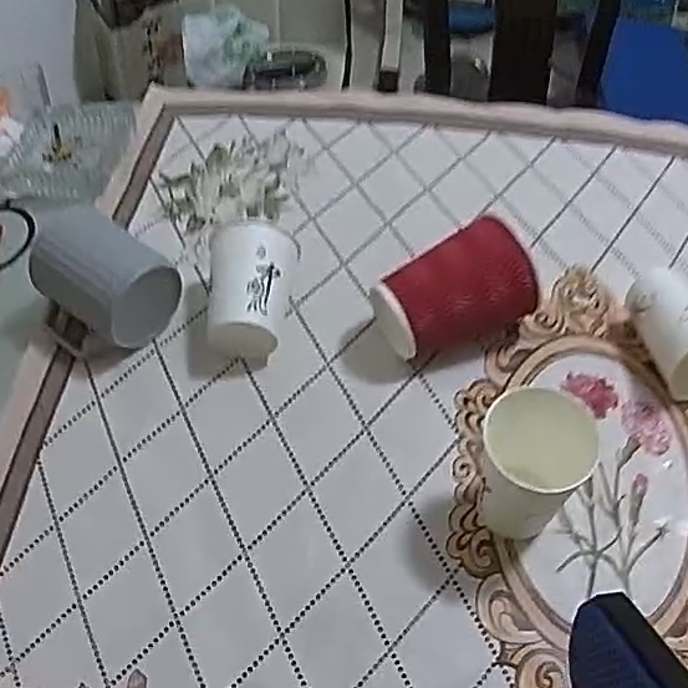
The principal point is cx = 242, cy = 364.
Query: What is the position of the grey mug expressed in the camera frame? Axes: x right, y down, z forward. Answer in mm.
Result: (-127, -82, 561)
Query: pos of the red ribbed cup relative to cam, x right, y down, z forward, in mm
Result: (155, -62, 526)
